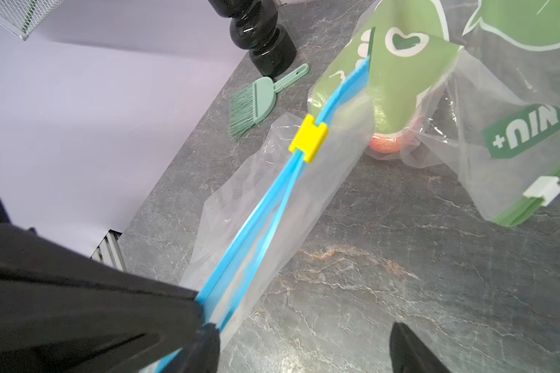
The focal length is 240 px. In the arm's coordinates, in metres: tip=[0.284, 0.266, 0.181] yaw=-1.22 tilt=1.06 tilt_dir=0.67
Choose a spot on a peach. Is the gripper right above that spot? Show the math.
Peach: pixel (389, 144)
Where the gripper would land: (393, 345)
Offset right in the picture ≈ 0.035 m
Offset up in the picture ≈ 0.178 m
Picture right, in the arm's axes = (cos(yaw), sin(yaw)) = (cos(-1.22), sin(-1.22)) = (0.344, -0.939)
Picture up, in the arm's axes = (-sin(yaw), cos(yaw)) = (0.939, 0.344)
Move = offset right × picture right + offset up × picture up = 0.035 × (0.344, -0.939) + 0.178 × (0.939, 0.344) = (0.179, 0.028) m
Target = tip + move = (0.284, 0.266) + (0.179, 0.028) = (0.463, 0.294) m
Length of the move = √(0.179² + 0.028²) = 0.181 m
Lined up (within 0.02 m)? 0.181 ≥ 0.02, so no
